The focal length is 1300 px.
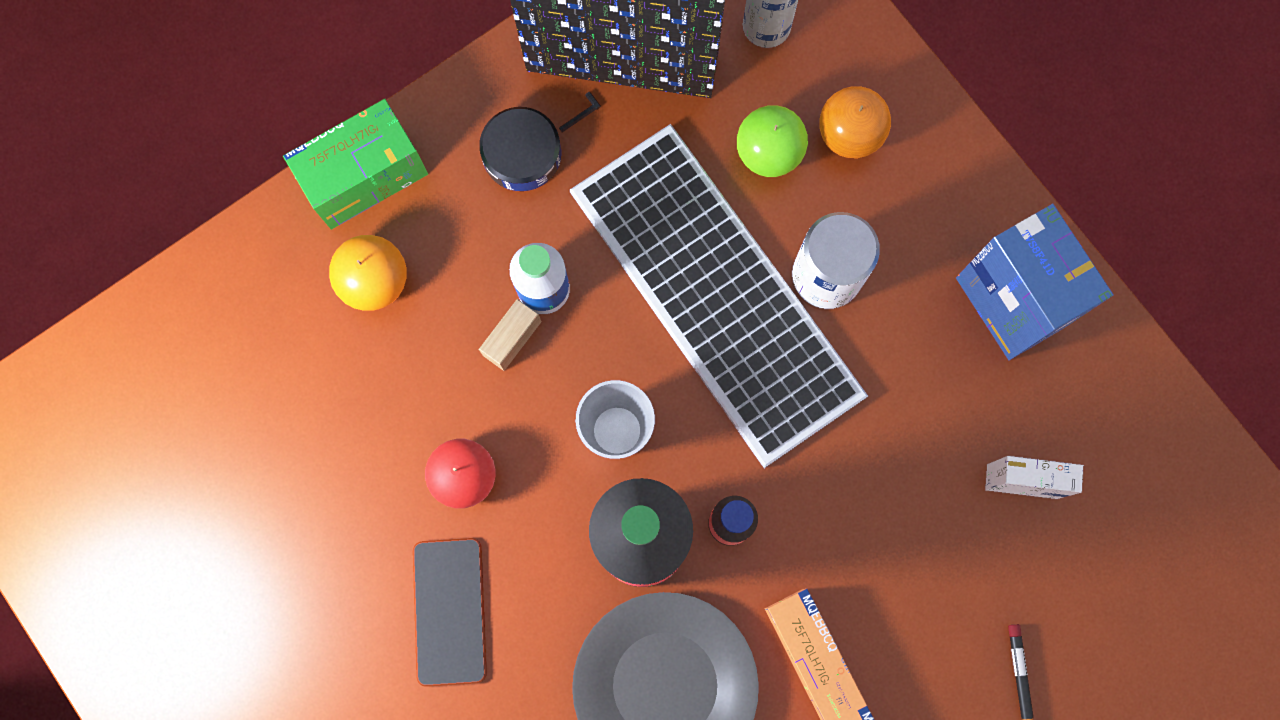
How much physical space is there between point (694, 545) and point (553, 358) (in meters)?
0.243

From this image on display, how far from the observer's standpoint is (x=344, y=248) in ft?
4.307

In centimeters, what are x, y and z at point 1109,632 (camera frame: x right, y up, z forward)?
(47.1, -27.3, 130.0)

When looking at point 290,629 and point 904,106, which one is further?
point 904,106

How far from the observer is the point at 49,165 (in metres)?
2.290

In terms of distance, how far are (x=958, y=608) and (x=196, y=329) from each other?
2.750 ft

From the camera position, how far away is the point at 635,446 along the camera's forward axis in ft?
4.286

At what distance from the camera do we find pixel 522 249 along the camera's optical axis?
1.288 metres

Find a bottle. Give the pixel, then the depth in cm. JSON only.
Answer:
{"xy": [641, 531], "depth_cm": 101.3}

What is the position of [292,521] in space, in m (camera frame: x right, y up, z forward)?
(-0.355, -0.165, 1.326)

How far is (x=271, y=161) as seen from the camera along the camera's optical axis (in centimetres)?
228.8

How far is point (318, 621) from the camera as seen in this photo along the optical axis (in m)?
1.307

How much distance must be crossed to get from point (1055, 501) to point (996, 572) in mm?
96

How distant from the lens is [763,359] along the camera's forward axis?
52.63 inches

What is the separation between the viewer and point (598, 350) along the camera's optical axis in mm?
1357

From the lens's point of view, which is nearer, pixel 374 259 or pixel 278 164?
pixel 374 259

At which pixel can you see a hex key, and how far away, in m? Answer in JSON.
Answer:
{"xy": [583, 113], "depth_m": 1.399}

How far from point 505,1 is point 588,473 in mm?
1280

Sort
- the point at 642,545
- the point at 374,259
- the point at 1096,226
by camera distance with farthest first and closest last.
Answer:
the point at 1096,226 > the point at 374,259 > the point at 642,545
